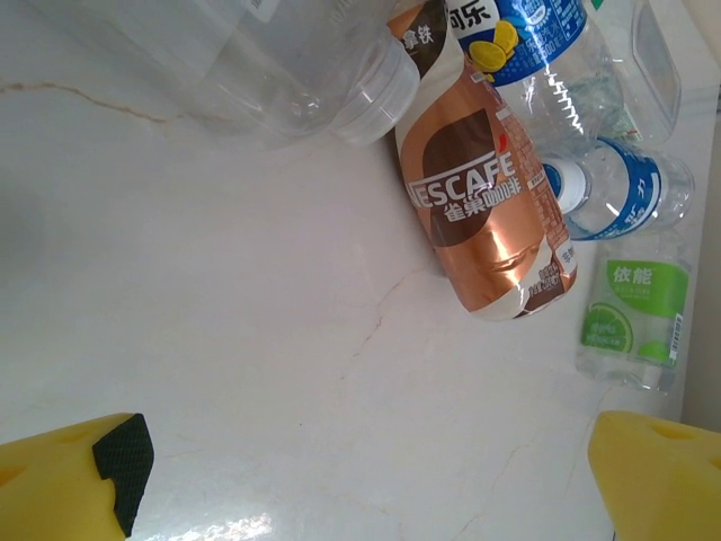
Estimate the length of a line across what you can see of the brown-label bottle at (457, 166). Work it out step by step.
Actual size ≈ 5.3 cm
Opposite edges: (407, 190), (525, 135)
Size in pixels = √((525 - 407)² + (190 - 135)²) = 130 px
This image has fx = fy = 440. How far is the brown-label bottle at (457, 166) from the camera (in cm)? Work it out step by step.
Depth = focal length × actual size / size in pixels = 440 × 5.3 / 130 = 17.9 cm
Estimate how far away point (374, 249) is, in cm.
20.7
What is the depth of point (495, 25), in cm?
19.0
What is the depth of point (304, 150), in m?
0.179
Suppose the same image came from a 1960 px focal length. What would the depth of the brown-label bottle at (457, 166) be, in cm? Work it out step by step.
Depth = focal length × actual size / size in pixels = 1960 × 5.3 / 130 = 79.9 cm
